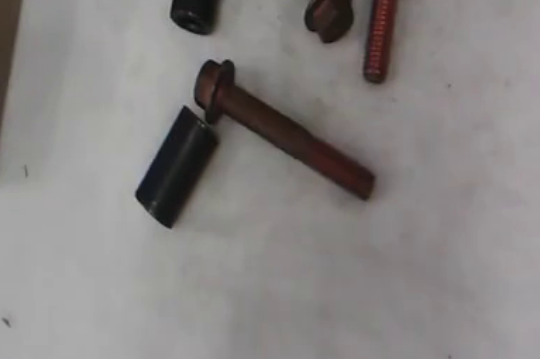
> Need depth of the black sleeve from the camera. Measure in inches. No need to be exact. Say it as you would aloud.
nine inches
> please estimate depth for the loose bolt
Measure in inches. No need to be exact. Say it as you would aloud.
nine inches
